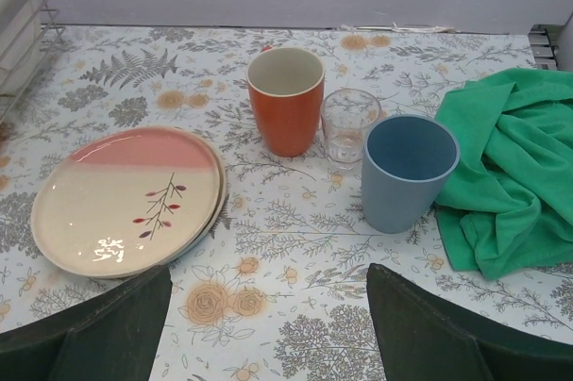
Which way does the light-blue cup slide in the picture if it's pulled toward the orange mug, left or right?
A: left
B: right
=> A
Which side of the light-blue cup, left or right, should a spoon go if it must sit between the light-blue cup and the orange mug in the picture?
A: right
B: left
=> B
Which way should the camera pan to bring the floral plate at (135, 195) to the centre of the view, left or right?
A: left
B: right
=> A
